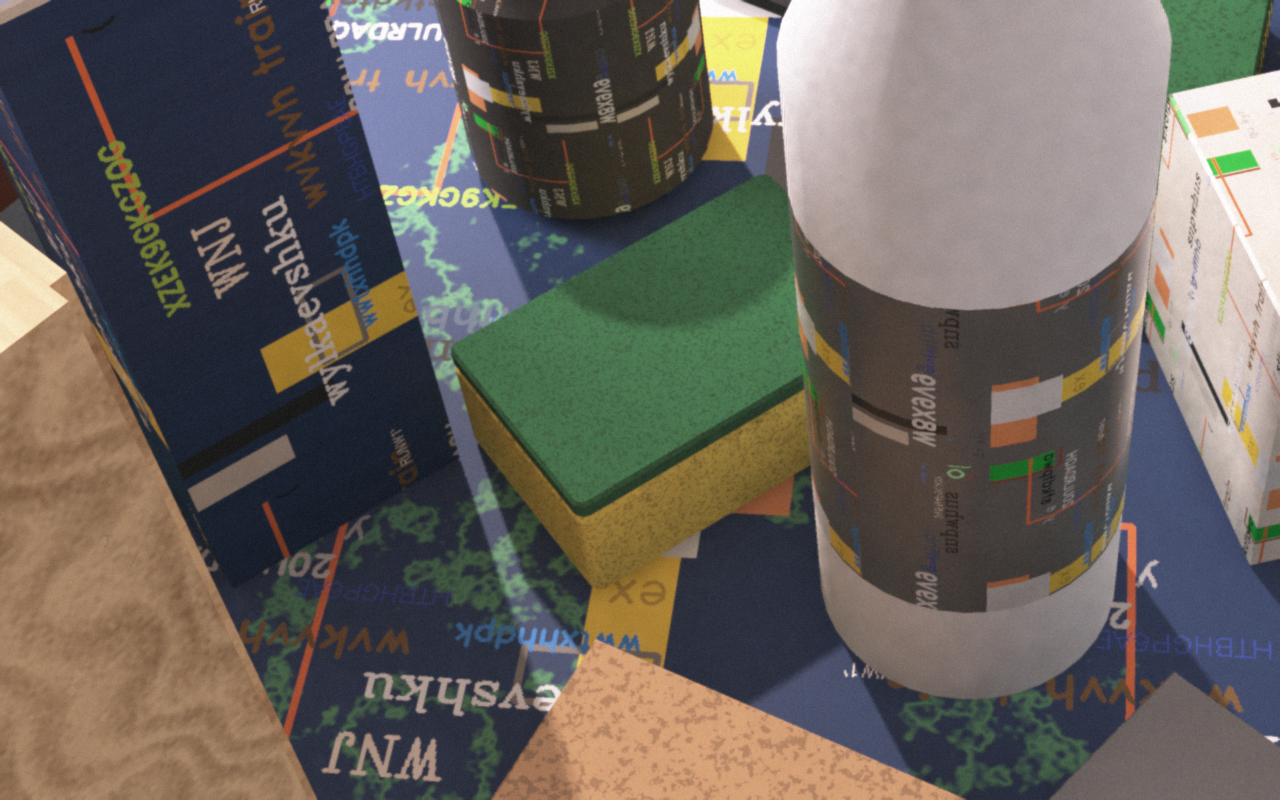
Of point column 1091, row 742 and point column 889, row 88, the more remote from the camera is point column 1091, row 742.
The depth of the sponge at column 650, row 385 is 569 millimetres.
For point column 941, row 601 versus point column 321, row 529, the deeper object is point column 321, row 529.
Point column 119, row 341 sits 511 millimetres from the camera.
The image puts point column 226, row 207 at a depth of 503 millimetres.
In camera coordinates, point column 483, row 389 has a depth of 575 millimetres.
